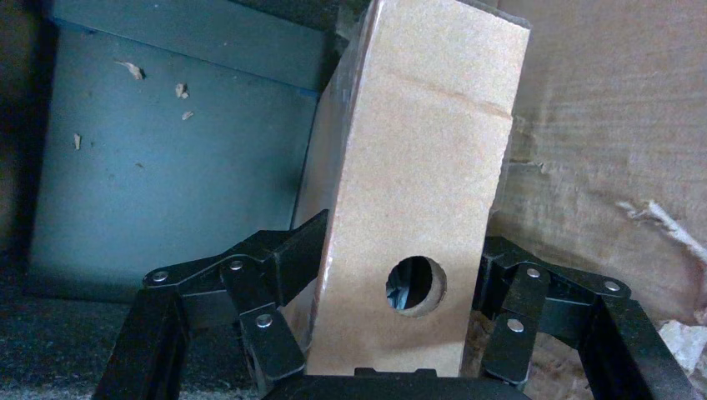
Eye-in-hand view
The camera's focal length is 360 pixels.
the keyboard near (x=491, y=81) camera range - not in frame
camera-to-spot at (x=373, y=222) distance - 11.7 centimetres
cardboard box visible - yes
